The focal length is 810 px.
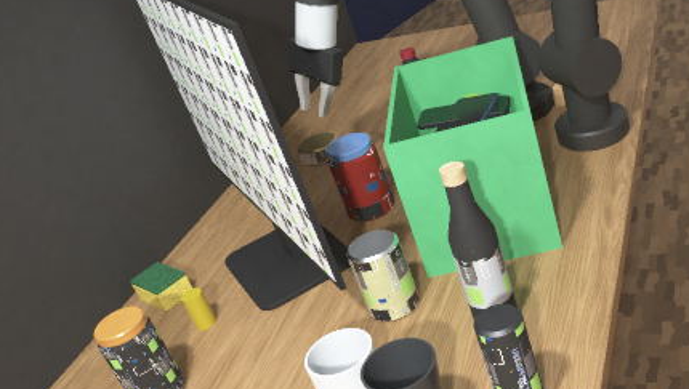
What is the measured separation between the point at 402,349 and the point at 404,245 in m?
0.387

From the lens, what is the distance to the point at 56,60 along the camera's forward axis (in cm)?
133.8

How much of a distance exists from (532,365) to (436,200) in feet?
1.073

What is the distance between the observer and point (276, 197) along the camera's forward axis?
114.6cm

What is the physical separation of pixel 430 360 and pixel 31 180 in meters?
0.709

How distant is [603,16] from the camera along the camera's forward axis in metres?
1.856

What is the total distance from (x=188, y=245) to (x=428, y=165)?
1.989ft

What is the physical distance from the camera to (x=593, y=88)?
1289mm

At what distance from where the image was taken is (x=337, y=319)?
1168 mm

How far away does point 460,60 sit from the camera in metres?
1.315

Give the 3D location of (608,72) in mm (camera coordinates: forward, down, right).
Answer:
(1287, -199, 430)

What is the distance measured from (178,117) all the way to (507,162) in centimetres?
73.9

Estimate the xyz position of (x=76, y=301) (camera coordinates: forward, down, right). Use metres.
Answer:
(1.326, 0.169, -0.416)

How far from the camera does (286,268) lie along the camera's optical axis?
1320 mm

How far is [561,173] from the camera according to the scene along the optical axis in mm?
1307

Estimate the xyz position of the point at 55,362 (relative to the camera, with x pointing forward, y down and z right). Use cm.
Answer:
(128.0, 25.5, -43.2)

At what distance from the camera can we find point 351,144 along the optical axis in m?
1.344
